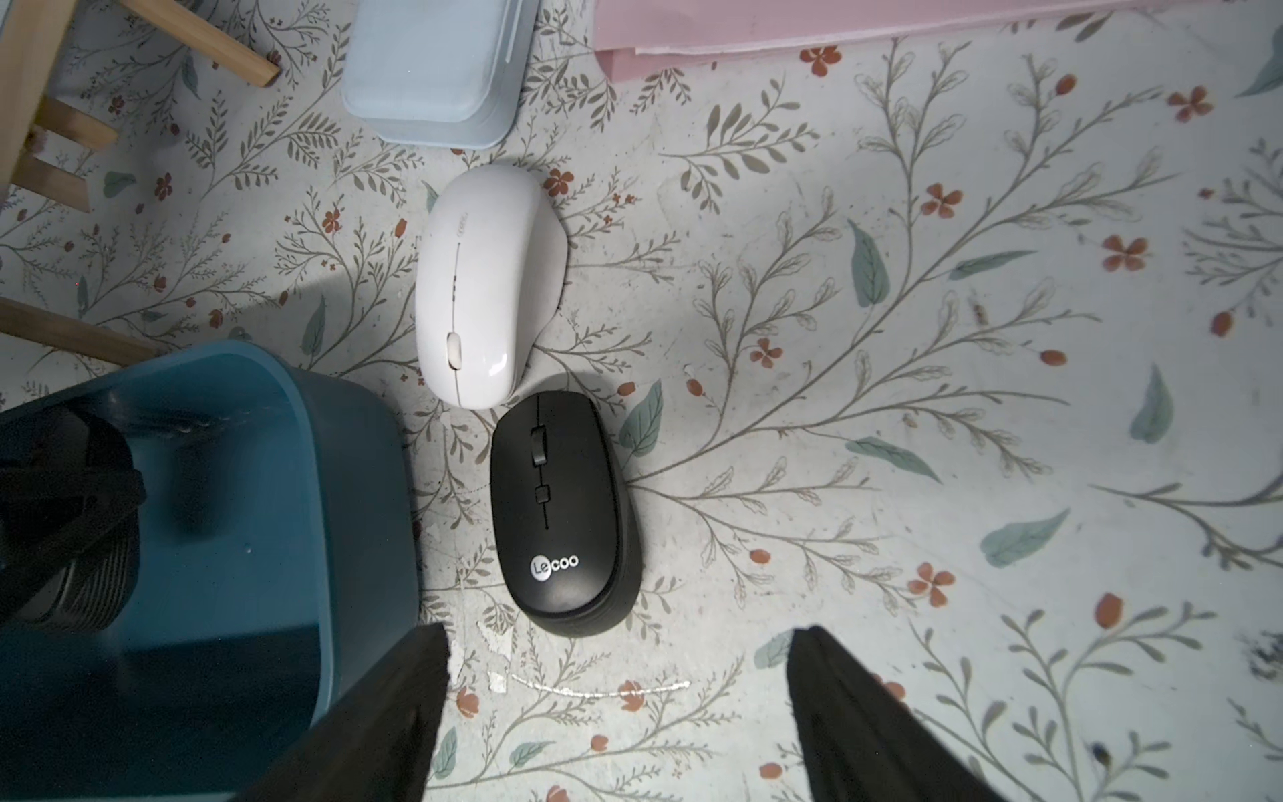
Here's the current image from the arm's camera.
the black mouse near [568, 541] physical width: 0.059m
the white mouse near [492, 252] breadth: 0.065m
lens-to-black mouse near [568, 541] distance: 0.178m
